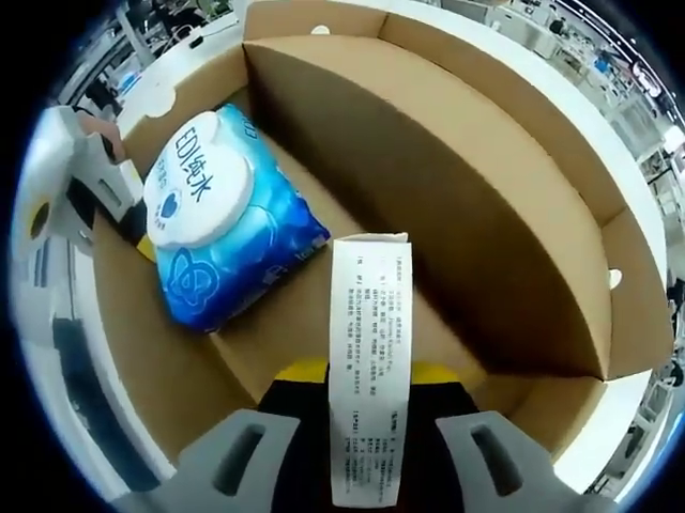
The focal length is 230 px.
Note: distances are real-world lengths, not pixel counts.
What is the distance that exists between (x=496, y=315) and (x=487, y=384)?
0.057 m

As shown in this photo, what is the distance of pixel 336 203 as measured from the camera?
0.483 feet

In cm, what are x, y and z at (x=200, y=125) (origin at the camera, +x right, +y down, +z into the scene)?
(-10.4, -8.9, 10.2)

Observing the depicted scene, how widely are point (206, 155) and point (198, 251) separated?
0.176ft

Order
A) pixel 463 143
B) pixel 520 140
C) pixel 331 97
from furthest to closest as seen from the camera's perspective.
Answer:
pixel 520 140 → pixel 331 97 → pixel 463 143

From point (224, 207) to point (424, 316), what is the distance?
4.85 inches

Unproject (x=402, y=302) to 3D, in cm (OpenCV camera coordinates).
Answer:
(1.5, 1.4, 7.4)

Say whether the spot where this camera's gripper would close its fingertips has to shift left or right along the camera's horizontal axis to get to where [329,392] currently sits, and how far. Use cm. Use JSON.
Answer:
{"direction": "left", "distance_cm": 2.2}

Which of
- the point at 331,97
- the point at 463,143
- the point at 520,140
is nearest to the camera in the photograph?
the point at 463,143

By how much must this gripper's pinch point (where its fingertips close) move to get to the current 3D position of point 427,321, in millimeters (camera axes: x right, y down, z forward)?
(31, -18, 2)

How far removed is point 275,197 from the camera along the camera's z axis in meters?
0.097

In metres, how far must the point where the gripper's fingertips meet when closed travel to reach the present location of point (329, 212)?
0.094

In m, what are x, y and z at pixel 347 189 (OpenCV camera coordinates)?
(-0.006, -0.044, 0.135)

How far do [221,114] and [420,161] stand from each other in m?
0.141

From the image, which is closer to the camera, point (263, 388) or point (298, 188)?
point (263, 388)

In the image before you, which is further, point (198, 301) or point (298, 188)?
point (298, 188)

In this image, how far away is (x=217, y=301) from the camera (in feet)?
0.315

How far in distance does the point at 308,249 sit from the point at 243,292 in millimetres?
42

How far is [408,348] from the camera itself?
0.070 meters

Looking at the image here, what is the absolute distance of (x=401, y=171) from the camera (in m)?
0.083

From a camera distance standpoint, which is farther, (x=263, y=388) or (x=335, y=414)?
(x=263, y=388)

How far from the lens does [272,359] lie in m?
0.126

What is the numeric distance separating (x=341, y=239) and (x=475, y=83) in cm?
18.7

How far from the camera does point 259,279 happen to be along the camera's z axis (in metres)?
0.108

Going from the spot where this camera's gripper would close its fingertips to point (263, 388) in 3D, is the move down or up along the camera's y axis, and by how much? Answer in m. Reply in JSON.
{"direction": "down", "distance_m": 0.029}

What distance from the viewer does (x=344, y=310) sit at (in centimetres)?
7.4

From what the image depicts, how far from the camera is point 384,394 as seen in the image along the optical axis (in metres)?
0.067
